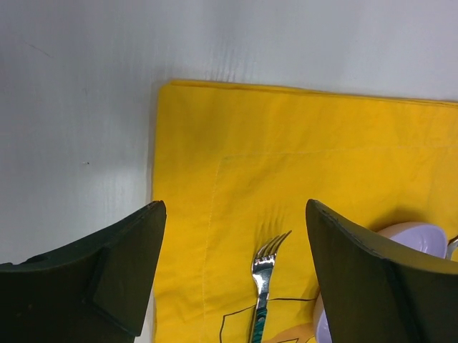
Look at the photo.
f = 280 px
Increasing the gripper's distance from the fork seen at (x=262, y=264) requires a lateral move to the left.
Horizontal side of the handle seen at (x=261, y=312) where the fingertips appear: left
